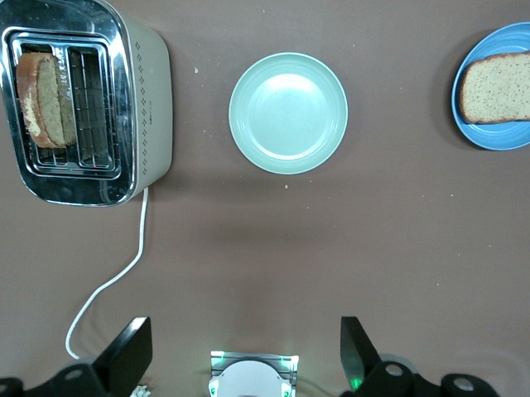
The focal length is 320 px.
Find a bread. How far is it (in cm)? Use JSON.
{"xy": [46, 107], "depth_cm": 35.2}
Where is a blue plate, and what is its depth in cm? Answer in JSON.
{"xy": [512, 37], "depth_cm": 51.1}
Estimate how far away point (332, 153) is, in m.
0.580
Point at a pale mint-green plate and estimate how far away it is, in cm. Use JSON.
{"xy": [287, 112], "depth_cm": 55.2}
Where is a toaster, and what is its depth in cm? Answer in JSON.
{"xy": [113, 59], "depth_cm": 36.7}
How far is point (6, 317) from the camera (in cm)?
69.1
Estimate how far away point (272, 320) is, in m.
0.691
